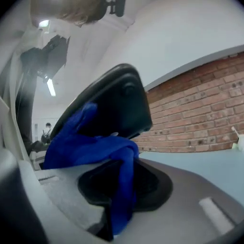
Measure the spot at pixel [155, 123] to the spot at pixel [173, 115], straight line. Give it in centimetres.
Roughly 20.0 centimetres in a straight line.

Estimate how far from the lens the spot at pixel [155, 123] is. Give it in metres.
The camera is 0.708 metres from the spot at pixel [155, 123].

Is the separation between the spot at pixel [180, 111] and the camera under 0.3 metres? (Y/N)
N.

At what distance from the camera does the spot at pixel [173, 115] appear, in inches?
Maybe 22.0 inches.

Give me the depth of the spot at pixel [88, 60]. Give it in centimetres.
That's 134.6 centimetres.

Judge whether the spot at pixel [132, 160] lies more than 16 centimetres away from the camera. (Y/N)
N.

